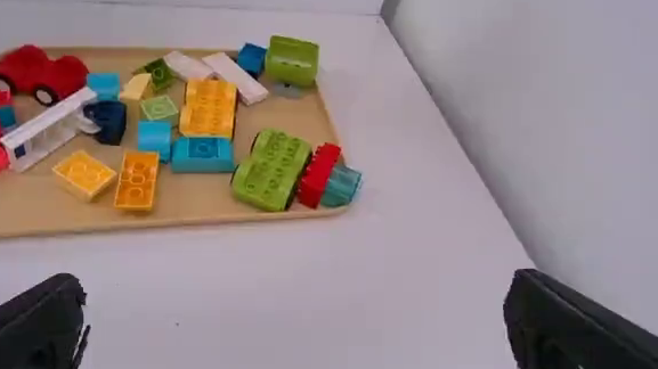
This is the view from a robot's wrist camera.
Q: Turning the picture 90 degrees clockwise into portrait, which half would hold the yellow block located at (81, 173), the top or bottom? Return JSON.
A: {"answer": "top"}
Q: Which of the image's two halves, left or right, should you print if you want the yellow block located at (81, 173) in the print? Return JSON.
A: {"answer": "left"}
